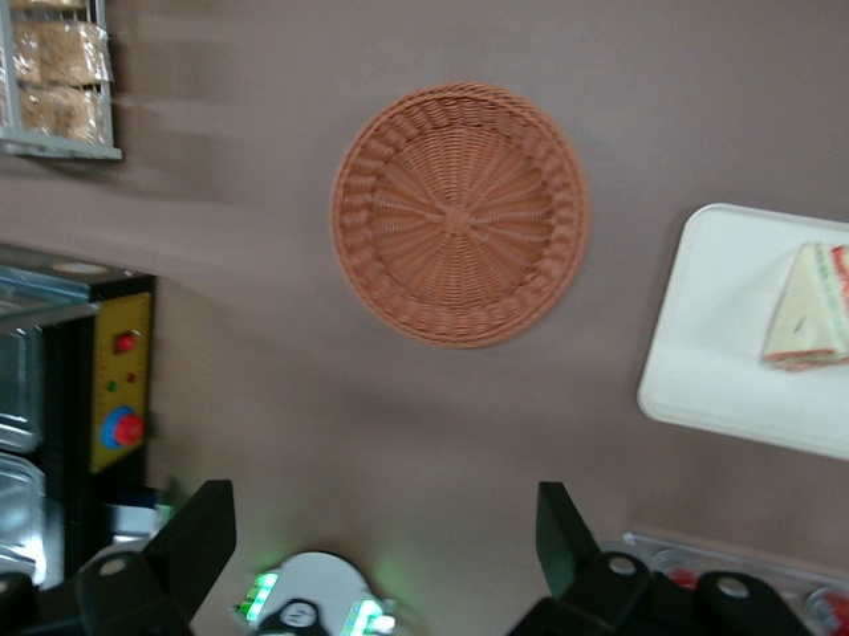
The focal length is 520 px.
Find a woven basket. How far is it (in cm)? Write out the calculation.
Position in the image: (460, 211)
Opposite edges: (460, 84), (460, 346)
Size in the image = 346 - 84 = 262 px
True size ≈ 29.1 cm
Depth = focal length * true size / size in the image = 520 * 29.1 / 262 = 57.8 cm
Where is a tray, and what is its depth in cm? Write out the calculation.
Position in the image: (706, 376)
Opposite edges: (740, 436), (787, 214)
Size in the image = sqrt((787 - 740)^2 + (436 - 214)^2) = 227 px
True size ≈ 26.7 cm
Depth = focal length * true size / size in the image = 520 * 26.7 / 227 = 61.2 cm
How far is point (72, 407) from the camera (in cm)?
61.8
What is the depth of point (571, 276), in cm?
57.2
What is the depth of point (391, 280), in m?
0.642
